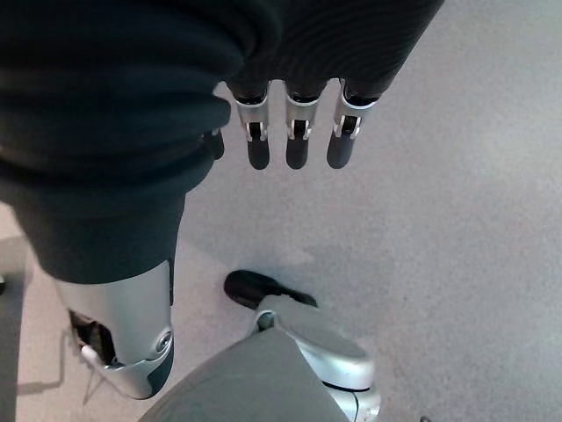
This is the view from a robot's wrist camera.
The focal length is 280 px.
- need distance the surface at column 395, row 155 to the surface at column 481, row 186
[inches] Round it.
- 7 in
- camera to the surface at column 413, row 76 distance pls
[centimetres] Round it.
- 59 cm
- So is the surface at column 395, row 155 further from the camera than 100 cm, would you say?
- nope
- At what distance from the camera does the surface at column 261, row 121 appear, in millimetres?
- 164 mm
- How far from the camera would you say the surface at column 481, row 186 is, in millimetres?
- 538 mm
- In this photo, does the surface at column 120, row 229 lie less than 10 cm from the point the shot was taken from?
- yep
